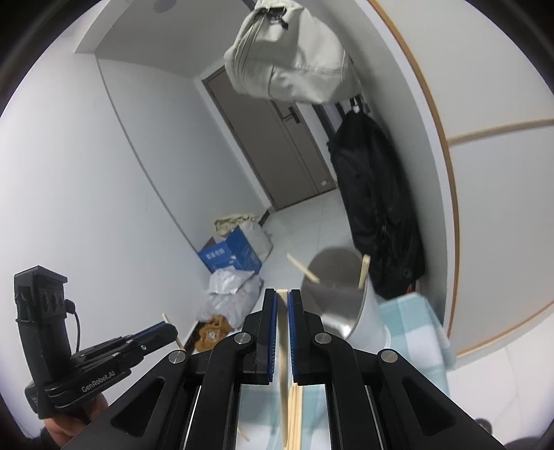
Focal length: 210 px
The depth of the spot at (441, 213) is 22.7 cm.
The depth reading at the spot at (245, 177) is 242.7 cm.
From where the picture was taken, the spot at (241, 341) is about 7.6 cm away.
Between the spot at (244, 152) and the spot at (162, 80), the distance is 131.9 cm.
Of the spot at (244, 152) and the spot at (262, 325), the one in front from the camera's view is the spot at (262, 325).
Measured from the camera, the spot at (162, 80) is 143.3 cm away.
